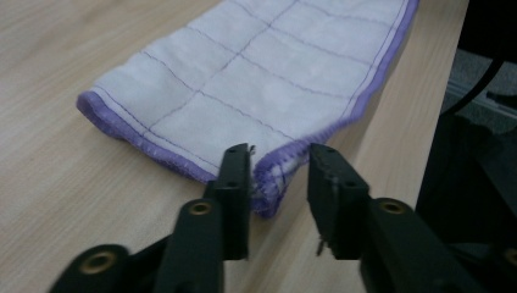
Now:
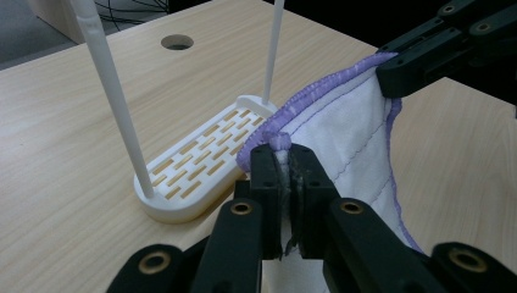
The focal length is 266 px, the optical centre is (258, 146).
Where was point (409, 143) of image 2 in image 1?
out of view
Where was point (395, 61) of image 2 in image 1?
moved
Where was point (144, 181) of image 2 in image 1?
out of view
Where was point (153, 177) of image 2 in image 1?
out of view
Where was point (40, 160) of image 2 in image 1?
out of view
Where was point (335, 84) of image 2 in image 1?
moved
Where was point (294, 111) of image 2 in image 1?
moved
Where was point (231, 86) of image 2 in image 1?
out of view
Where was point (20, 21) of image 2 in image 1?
out of view
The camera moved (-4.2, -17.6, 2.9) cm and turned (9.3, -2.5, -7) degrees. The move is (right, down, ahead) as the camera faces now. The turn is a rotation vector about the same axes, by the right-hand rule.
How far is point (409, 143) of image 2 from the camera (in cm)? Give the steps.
In image 1: out of view, so can't triangulate
Depth by eye ≈ 31.7 cm
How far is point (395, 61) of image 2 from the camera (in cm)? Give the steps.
In image 1: it moved, so can't triangulate
Depth by eye ≈ 13.7 cm
